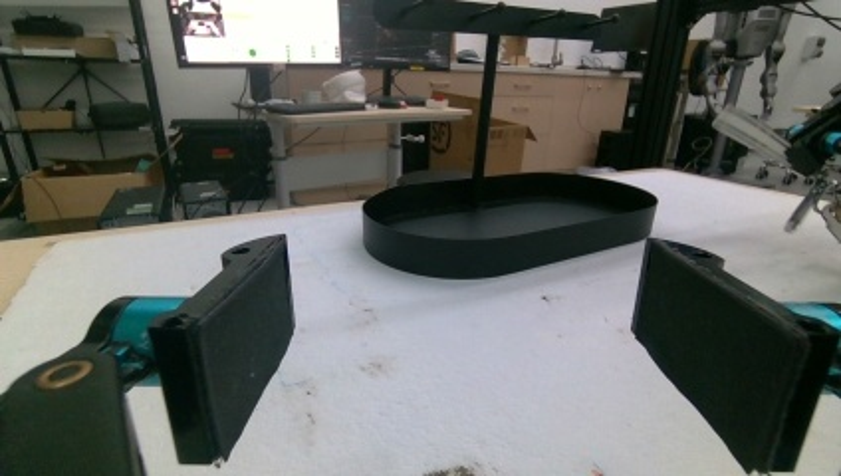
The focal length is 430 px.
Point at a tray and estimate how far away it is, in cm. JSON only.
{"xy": [471, 229], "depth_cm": 42.1}
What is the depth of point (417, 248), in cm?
31.0
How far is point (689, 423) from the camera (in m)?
0.18
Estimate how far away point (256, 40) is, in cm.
157.1
